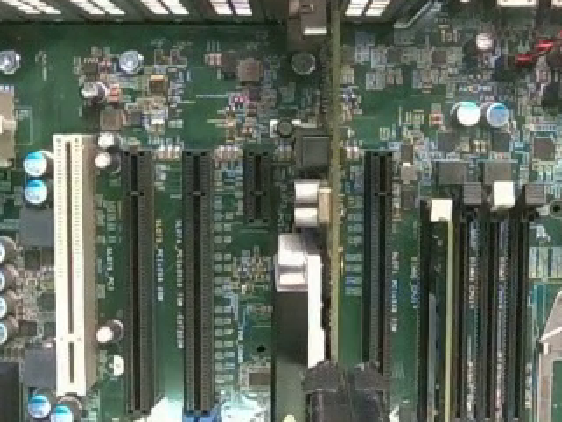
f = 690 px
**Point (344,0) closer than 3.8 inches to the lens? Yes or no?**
no

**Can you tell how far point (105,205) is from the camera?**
about 9.4 inches

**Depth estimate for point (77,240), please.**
about 9.1 inches

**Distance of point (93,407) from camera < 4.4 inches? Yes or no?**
no

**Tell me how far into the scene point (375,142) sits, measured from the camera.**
about 9.3 inches

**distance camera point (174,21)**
about 9.1 inches

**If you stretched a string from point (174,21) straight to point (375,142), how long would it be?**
about 3.1 inches

